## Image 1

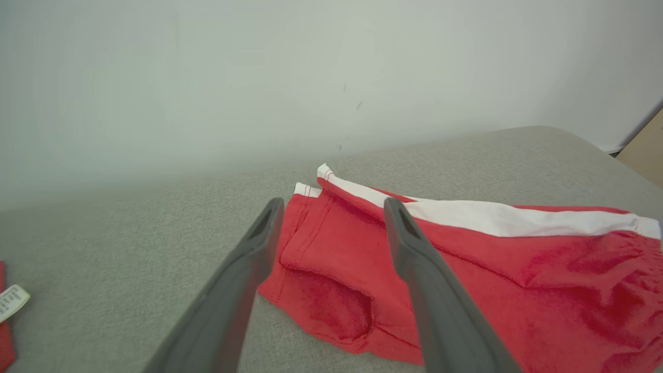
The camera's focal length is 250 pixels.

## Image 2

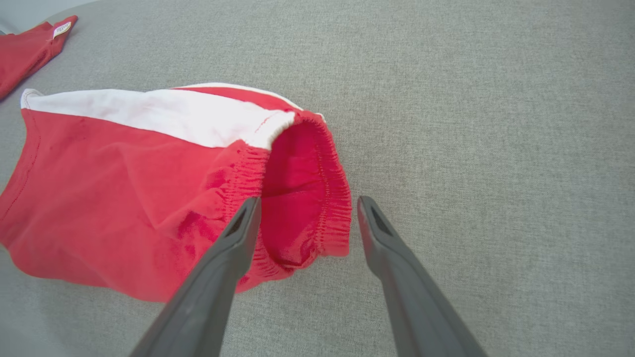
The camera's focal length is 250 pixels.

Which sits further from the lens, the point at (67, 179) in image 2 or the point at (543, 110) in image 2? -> The point at (67, 179) in image 2.
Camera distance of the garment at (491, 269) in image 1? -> 20.4 centimeters.
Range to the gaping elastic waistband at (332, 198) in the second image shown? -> 13.4 centimeters.
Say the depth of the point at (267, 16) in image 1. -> 32.0 centimeters.
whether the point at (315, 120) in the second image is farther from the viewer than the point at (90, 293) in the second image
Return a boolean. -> False
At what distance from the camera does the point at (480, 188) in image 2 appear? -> 14.9 centimeters.
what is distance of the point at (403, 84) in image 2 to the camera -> 18.3 centimeters.
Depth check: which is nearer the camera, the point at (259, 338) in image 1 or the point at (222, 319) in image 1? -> The point at (222, 319) in image 1.
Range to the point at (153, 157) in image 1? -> 38.8 centimeters.
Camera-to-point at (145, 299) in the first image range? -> 17.9 centimeters.
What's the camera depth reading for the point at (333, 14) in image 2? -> 23.0 centimeters.
